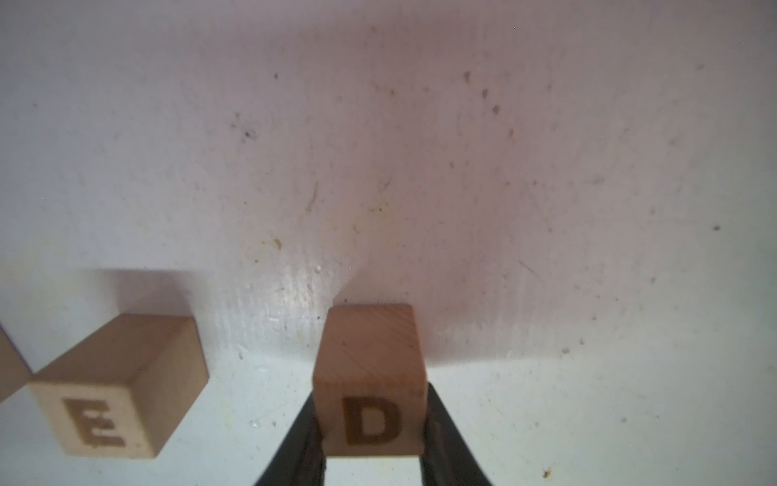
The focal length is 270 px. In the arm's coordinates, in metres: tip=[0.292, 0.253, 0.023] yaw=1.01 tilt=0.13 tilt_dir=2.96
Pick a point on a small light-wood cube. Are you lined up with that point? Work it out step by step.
Small light-wood cube: at (117, 392)
Spot straight below the gripper: (378, 397)
Error right in the image ≈ -0.074 m
Error up in the image ≈ 0.016 m
Image right, in the arm's axes = (cos(yaw), sin(yaw)) = (cos(1.01), sin(1.01)) = (0.532, 0.847)
Image up, in the arm's axes = (-sin(yaw), cos(yaw)) = (-0.847, 0.532)
Move = error right × image right + error up × image up = -0.074 × (0.532, 0.847) + 0.016 × (-0.847, 0.532) = (-0.053, -0.054) m
Goal = tip + move = (0.292, 0.253) + (-0.053, -0.054) = (0.239, 0.199) m
Distance to move = √((-0.053)² + (-0.054)²) = 0.076 m
Lined up (within 0.02 m)? 0.076 ≥ 0.02, so no
